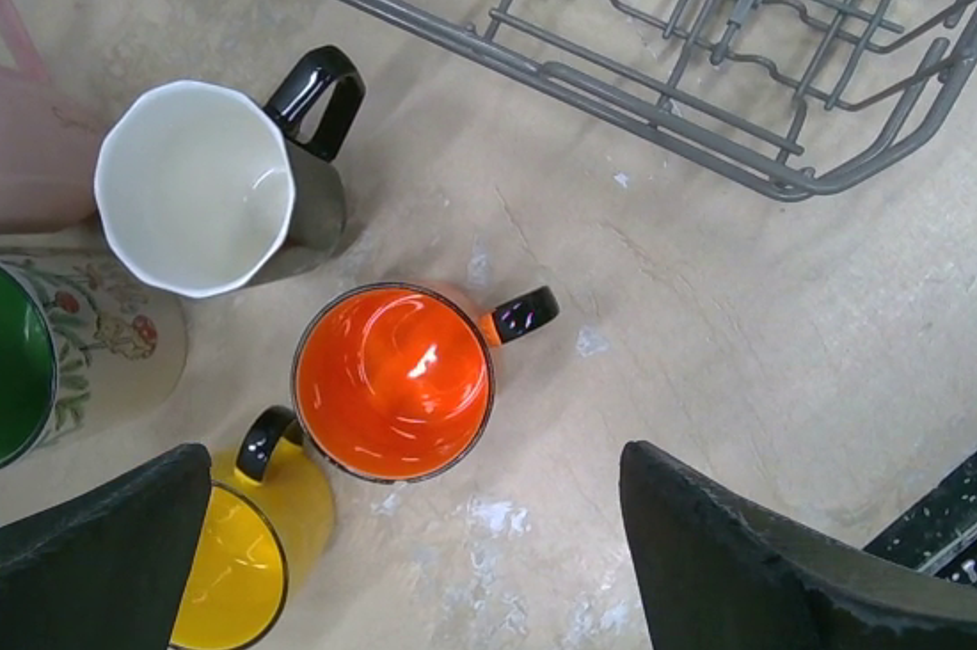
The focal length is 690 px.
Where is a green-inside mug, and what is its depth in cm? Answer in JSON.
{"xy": [13, 350], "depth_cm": 39.1}
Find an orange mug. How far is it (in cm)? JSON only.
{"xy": [393, 368], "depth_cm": 37.8}
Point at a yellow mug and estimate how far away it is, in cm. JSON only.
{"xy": [270, 515], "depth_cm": 31.7}
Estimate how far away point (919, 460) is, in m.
0.351
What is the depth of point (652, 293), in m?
0.359
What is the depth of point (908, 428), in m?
0.350
